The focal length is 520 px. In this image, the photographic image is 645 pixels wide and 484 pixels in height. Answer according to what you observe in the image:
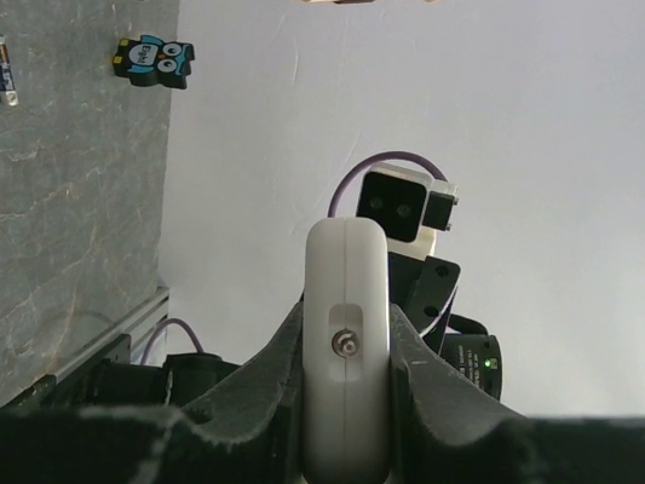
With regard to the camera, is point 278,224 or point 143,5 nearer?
point 143,5

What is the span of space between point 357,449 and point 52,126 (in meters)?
0.401

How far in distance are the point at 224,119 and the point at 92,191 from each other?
0.338m

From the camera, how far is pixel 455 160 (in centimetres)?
82.1

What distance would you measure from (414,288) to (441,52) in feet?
2.037

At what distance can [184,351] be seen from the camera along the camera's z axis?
857mm

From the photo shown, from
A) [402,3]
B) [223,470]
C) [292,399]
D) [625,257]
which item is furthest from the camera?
[625,257]

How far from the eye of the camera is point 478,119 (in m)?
0.814

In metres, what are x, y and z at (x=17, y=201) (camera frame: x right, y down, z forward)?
(-0.211, -0.028, 0.374)

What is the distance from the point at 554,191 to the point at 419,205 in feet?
1.967

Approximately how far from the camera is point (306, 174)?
821mm

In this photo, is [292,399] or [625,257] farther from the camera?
[625,257]

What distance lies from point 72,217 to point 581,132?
744 millimetres

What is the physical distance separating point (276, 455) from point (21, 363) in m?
0.409

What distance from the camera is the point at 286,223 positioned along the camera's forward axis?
0.829 m

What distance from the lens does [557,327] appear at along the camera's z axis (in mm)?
858

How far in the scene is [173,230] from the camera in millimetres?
821

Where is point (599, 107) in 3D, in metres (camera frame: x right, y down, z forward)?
(0.448, -0.218, 0.813)

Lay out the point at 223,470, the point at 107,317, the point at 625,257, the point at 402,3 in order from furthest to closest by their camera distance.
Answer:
1. the point at 625,257
2. the point at 402,3
3. the point at 107,317
4. the point at 223,470

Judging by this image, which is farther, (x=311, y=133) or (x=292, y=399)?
(x=311, y=133)

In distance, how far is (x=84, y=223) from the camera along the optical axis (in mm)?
490

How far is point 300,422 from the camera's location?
0.094 m

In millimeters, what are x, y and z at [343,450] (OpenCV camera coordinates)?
(4, 39, 98)
